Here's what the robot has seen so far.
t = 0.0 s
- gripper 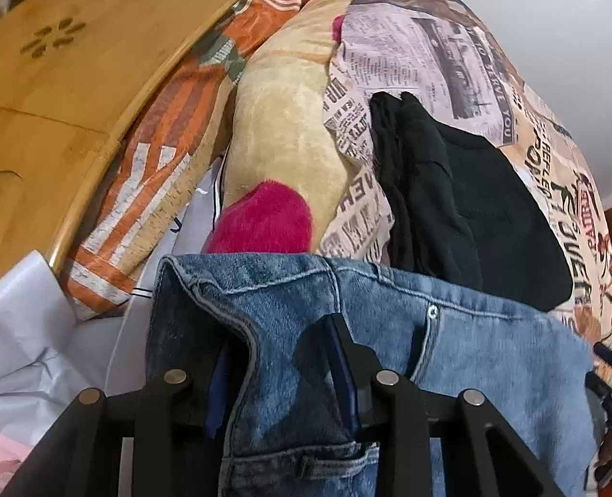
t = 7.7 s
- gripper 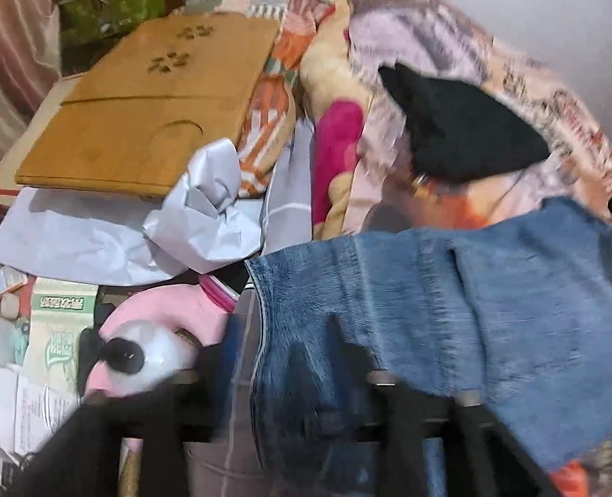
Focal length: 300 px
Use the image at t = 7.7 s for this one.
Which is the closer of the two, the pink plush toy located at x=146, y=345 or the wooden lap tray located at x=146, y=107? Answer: pink plush toy
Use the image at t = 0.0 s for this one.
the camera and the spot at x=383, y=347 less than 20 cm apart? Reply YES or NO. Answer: YES
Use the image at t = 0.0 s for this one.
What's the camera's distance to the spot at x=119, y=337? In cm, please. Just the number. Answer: 15.5
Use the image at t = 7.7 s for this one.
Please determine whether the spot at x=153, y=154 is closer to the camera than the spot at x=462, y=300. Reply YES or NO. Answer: NO
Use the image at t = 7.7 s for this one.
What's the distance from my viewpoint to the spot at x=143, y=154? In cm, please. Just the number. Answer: 29.2
